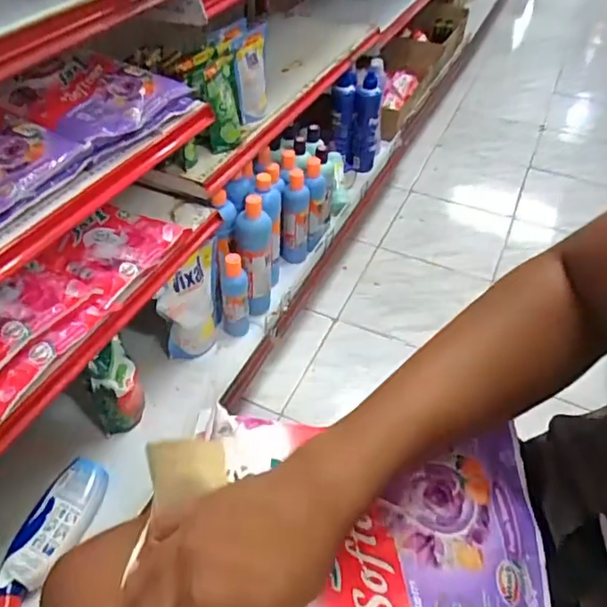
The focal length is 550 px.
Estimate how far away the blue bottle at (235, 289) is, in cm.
106.3
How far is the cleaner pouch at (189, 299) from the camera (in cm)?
102.2
